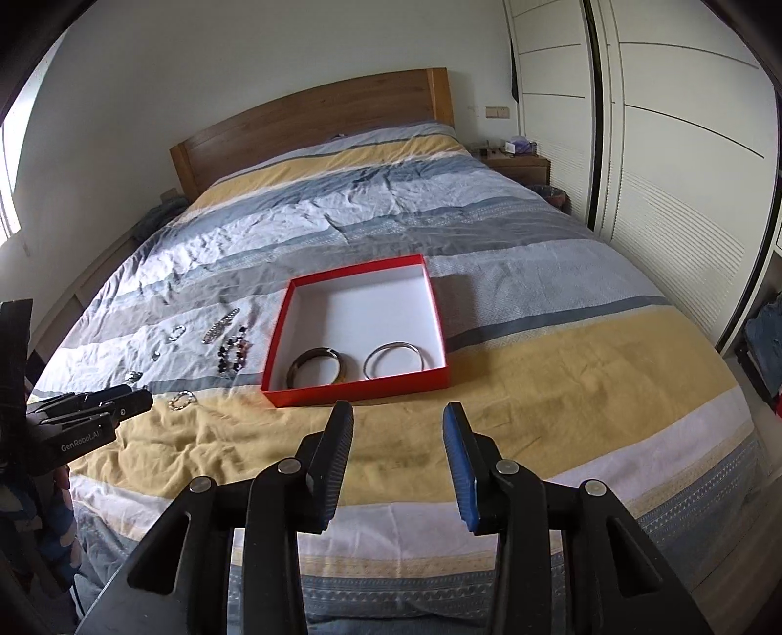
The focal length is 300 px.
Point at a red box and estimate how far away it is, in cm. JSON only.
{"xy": [351, 309], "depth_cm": 42.7}
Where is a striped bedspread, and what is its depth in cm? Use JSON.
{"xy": [585, 375], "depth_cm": 27.8}
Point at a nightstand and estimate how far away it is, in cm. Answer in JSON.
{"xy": [525, 168], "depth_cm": 144.9}
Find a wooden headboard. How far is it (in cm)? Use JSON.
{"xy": [308, 117], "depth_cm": 141.0}
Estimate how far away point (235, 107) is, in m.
1.276
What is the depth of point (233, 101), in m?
1.247
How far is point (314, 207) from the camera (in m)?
0.853
